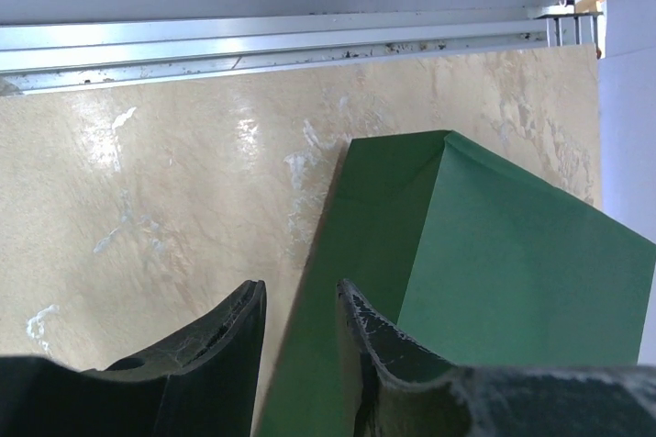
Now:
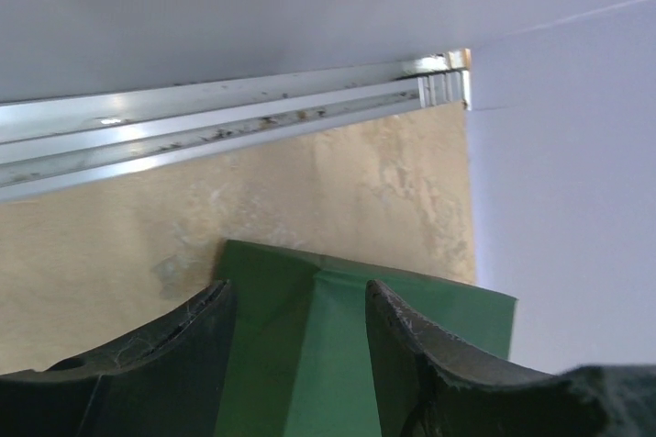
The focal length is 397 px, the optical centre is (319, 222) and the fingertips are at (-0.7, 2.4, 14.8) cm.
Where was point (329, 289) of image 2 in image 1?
[457, 156]
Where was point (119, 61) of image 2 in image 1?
out of view
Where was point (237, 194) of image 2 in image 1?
[362, 103]
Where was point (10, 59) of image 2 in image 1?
out of view
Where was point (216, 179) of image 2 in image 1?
[344, 87]
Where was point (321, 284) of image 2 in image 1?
[450, 149]
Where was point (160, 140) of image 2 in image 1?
[295, 55]
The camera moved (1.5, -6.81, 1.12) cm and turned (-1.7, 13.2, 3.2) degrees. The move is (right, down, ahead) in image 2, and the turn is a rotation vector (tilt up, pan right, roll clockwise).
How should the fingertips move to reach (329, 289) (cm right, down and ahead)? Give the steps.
In image 1: (457, 156)
Lens distortion: small
Corrected for the turn = (457, 156) rotated by (1.7, -13.2, -3.2) degrees = (357, 143)
Parallax in y = 143 − 289 = -146 px
Pixels from centre = 143 − 222 = -79 px
Depth = (focal length × move down − pixels from centre × move ahead) / parallax = (397 × (-6.81) − (-79) × 1.12) / (-146) = (-2703.57 − (-88.48)) / (-146) = -2615.09 / (-146) = 17.9 cm
Right of the camera = (x − centre x) × depth / focal length = (329 − 319) × 17.9 / 397 = 0.5 cm
Down from the camera = (y − centre y) × depth / focal length = (289 − 222) × 17.9 / 397 = 3.0 cm
Offset = (right, down, depth) − fingertips = (0.5, 3.0, 17.9) − (-0.7, 2.4, 14.8) = (1.2, 0.6, 3.1) cm
Between the fingers? no
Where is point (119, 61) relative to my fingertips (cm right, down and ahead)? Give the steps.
In image 1: out of view, so can't triangulate
Depth by eye ≈ 18.7 cm
Right of the camera = (x − centre x) × depth / focal length = (119 − 319) × 18.7 / 397 = -9.4 cm
Down from the camera = (y − centre y) × depth / focal length = (61 − 222) × 18.7 / 397 = -7.6 cm
Offset = (right, down, depth) − fingertips = (-9.4, -7.6, 18.7) − (-0.7, 2.4, 14.8) = (-8.7, -10.0, 3.9) cm
Between the fingers? no
